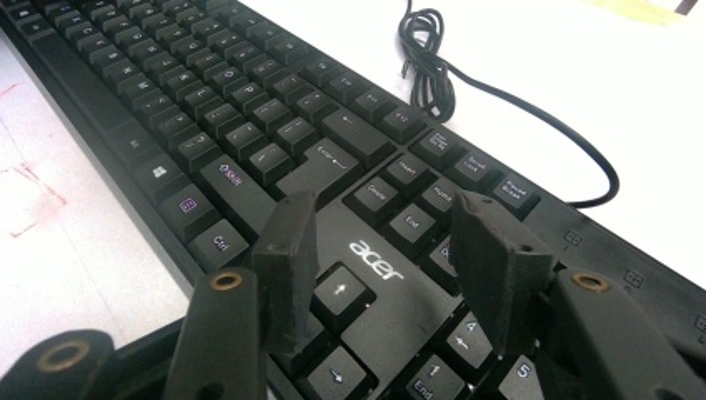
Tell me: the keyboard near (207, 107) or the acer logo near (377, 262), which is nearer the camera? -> acer logo
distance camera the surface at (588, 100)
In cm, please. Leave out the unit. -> 22.4
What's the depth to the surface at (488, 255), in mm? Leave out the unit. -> 78
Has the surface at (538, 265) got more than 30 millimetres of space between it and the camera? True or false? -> True
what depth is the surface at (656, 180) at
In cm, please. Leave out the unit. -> 18.5
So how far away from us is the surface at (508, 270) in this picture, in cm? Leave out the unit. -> 7.0
